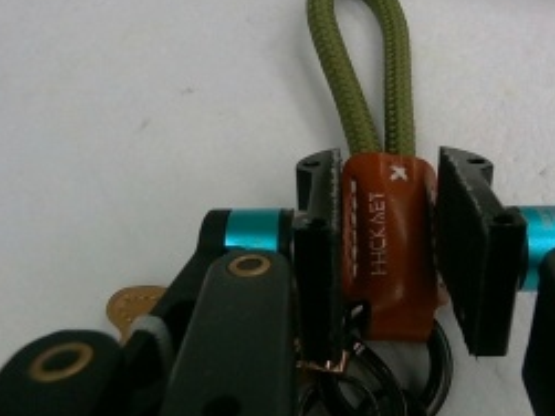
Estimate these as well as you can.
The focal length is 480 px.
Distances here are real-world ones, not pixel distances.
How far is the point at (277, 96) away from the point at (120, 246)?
Somewhere around 0.054 meters.
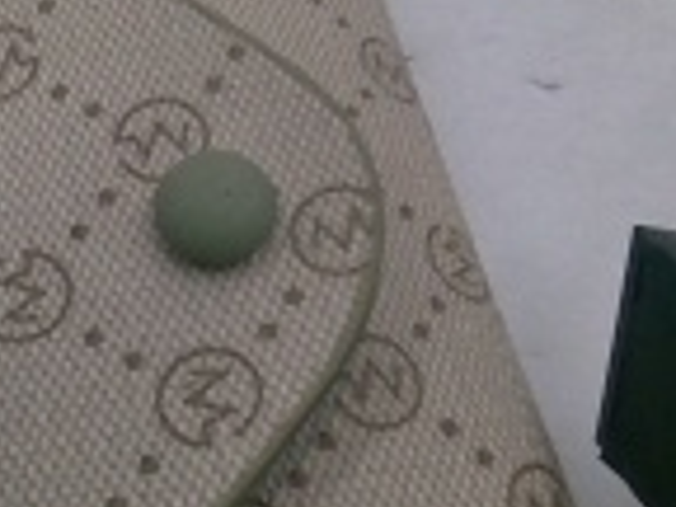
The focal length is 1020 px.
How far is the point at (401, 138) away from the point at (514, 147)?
Somewhere around 0.035 meters.
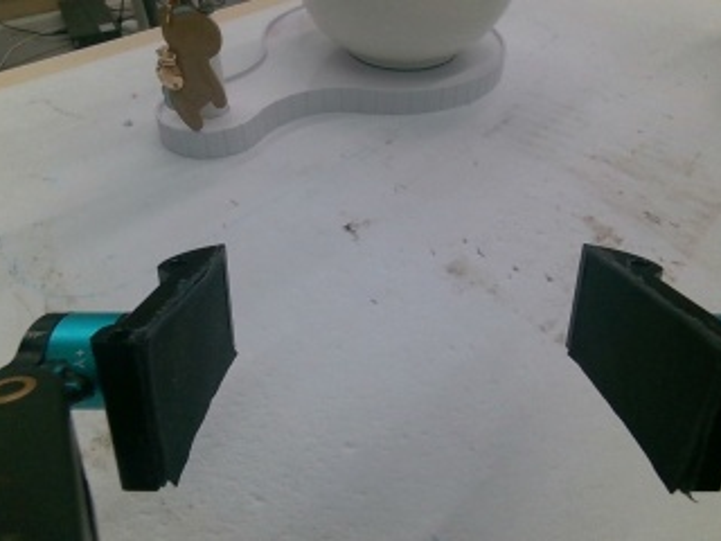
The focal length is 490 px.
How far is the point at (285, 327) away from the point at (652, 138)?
Somewhere around 0.248 meters.
